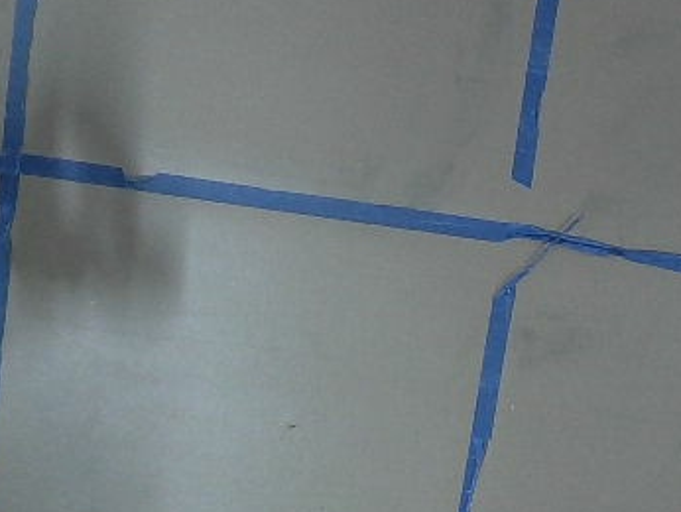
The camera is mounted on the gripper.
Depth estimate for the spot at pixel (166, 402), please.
45.4 cm
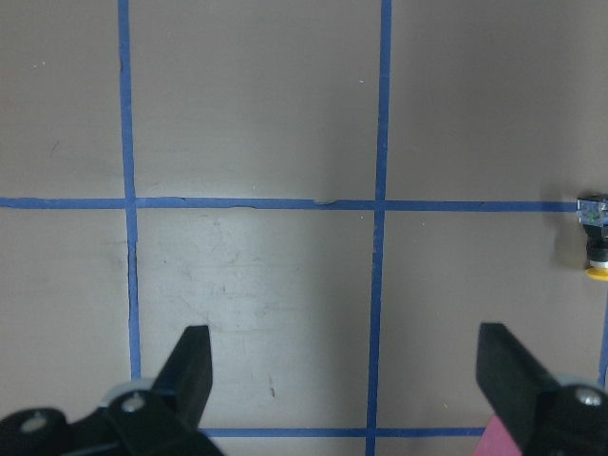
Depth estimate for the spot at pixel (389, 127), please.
41.7 cm
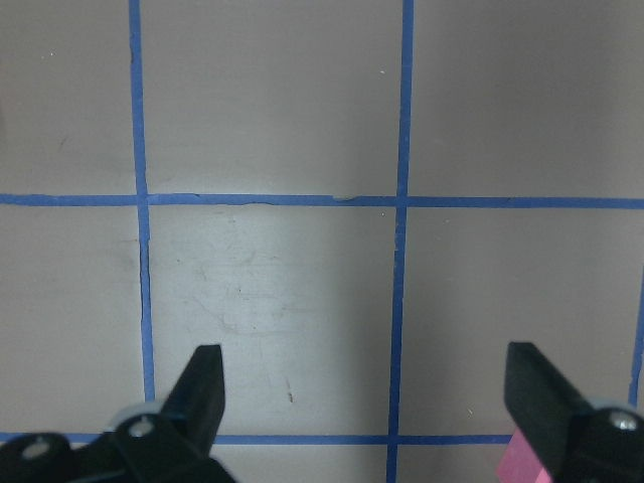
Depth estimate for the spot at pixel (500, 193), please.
43.3 cm
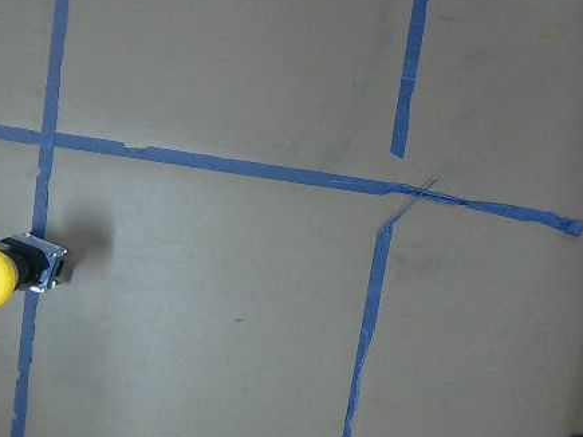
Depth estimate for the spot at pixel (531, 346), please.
43.1 cm
